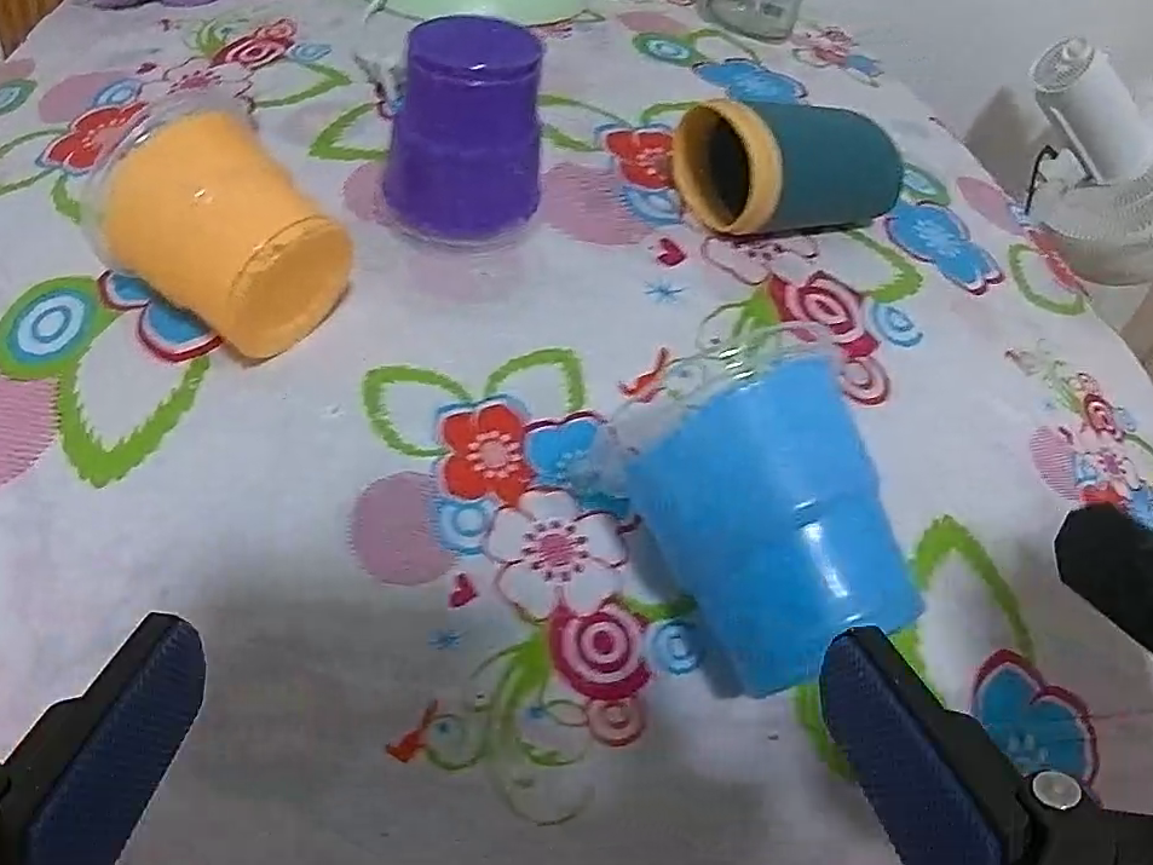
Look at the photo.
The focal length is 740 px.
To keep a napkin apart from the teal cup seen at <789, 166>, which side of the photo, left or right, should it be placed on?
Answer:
left
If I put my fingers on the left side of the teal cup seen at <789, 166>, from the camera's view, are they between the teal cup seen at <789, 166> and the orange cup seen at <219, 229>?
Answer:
yes
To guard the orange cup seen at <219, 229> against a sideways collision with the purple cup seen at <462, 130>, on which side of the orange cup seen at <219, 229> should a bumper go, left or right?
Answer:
right
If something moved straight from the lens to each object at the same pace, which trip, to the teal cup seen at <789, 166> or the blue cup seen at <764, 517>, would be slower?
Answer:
the teal cup
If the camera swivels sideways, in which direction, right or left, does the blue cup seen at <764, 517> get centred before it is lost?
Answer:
right
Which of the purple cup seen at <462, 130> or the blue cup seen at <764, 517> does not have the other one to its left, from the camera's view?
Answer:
the purple cup
